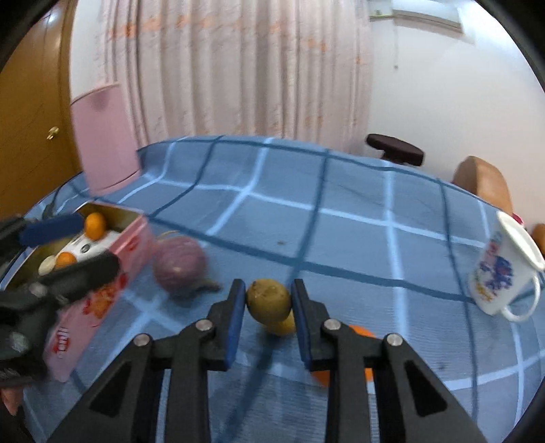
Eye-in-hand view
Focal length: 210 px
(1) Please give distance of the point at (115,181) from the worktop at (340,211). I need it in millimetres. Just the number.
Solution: 419
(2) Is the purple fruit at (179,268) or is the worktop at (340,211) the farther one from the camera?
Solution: worktop
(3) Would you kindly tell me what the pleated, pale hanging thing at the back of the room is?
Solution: It is a curtain.
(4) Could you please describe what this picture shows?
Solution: A dark gripper reaches over a table with a blue checked cloth, holding a small round yellow-brown fruit, with other fruit, a pink patterned container and a mug around it.
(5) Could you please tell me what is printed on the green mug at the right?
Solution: The mug is white, with blue flowers.
